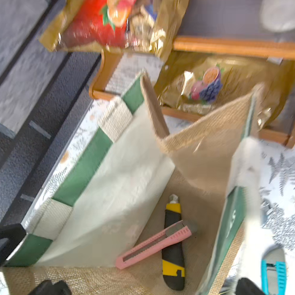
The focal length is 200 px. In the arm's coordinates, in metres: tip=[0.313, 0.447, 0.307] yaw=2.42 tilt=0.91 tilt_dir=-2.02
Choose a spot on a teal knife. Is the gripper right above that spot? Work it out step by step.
Teal knife: at (274, 280)
Spot straight below the gripper: (198, 275)
Offset right in the picture ≈ 0.114 m
Offset up in the picture ≈ -0.005 m
Picture right, in the arm's axes = (cos(yaw), sin(yaw)) = (cos(2.42), sin(2.42)) = (-0.751, 0.661)
Picture up, in the arm's axes = (-sin(yaw), cos(yaw)) = (-0.661, -0.751)
Move = offset right · picture right + offset up · picture up = 0.114 · (-0.751, 0.661) + (-0.005) · (-0.661, -0.751) = (-0.082, 0.079) m
Goal = tip + move = (0.313, 0.447) + (-0.082, 0.079) = (0.231, 0.526) m
Length of the move = √((-0.082)² + 0.079²) = 0.114 m
Lined up (within 0.02 m)? 0.114 ≥ 0.02, so no
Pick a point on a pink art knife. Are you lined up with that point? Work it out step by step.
Pink art knife: at (153, 244)
Spot straight below the gripper: (198, 275)
Offset right in the picture ≈ -0.069 m
Offset up in the picture ≈ 0.047 m
Picture right, in the arm's axes = (cos(yaw), sin(yaw)) = (cos(2.42), sin(2.42)) = (-0.751, 0.661)
Picture up, in the arm's axes = (-sin(yaw), cos(yaw)) = (-0.661, -0.751)
Move = offset right · picture right + offset up · picture up = -0.069 · (-0.751, 0.661) + 0.047 · (-0.661, -0.751) = (0.021, -0.081) m
Goal = tip + move = (0.313, 0.447) + (0.021, -0.081) = (0.334, 0.366) m
Length of the move = √(0.021² + (-0.081)²) = 0.084 m
Lined up (within 0.02 m)? 0.084 ≥ 0.02, so no
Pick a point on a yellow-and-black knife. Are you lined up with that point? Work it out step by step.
Yellow-and-black knife: at (172, 213)
Spot straight below the gripper: (198, 275)
Offset right in the picture ≈ -0.033 m
Offset up in the picture ≈ 0.100 m
Picture right, in the arm's axes = (cos(yaw), sin(yaw)) = (cos(2.42), sin(2.42)) = (-0.751, 0.661)
Picture up, in the arm's axes = (-sin(yaw), cos(yaw)) = (-0.661, -0.751)
Move = offset right · picture right + offset up · picture up = -0.033 · (-0.751, 0.661) + 0.100 · (-0.661, -0.751) = (-0.041, -0.097) m
Goal = tip + move = (0.313, 0.447) + (-0.041, -0.097) = (0.272, 0.350) m
Length of the move = √((-0.041)² + (-0.097)²) = 0.105 m
Lined up (within 0.02 m)? 0.105 ≥ 0.02, so no
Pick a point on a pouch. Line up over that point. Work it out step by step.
Pouch: at (120, 181)
Spot straight below the gripper: (198, 275)
Offset right in the picture ≈ -0.083 m
Offset up in the picture ≈ 0.115 m
Picture right, in the arm's axes = (cos(yaw), sin(yaw)) = (cos(2.42), sin(2.42)) = (-0.751, 0.661)
Picture up, in the arm's axes = (-sin(yaw), cos(yaw)) = (-0.661, -0.751)
Move = offset right · picture right + offset up · picture up = -0.083 · (-0.751, 0.661) + 0.115 · (-0.661, -0.751) = (-0.014, -0.141) m
Goal = tip + move = (0.313, 0.447) + (-0.014, -0.141) = (0.299, 0.306) m
Length of the move = √((-0.014)² + (-0.141)²) = 0.142 m
Lined up already (within 0.02 m)? 0.142 ≥ 0.02, so no
